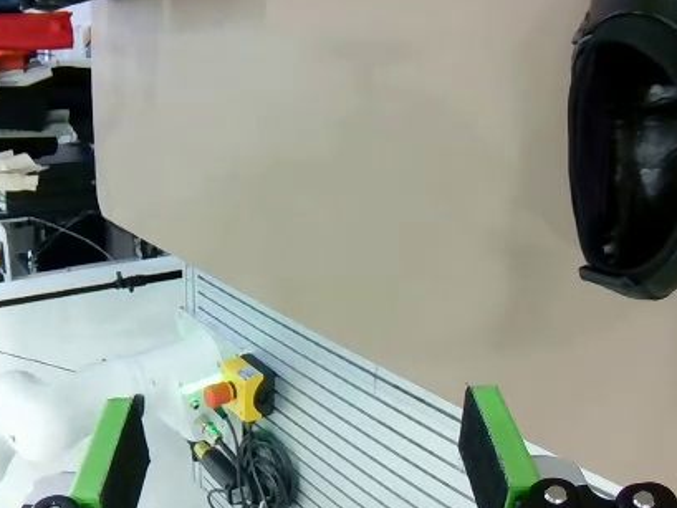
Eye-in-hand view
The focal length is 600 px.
[request] How far is the point at (436, 19) from where the picture was taken?
A. 254.6 cm
B. 138.7 cm
C. 41.1 cm
D. 75.5 cm
[reply] C
[request] The point at (325, 111) vs the point at (510, 265), which is nearer the lens?
A. the point at (510, 265)
B. the point at (325, 111)
[reply] A
[request] From the camera, how far is the point at (494, 245)?
A. 189.9 cm
B. 19.1 cm
C. 88.3 cm
D. 41.1 cm
[reply] D
[request] I want to know how far the point at (520, 181) is from the camera.
A. 19.8 cm
B. 10.2 cm
C. 75.0 cm
D. 38.5 cm
[reply] D
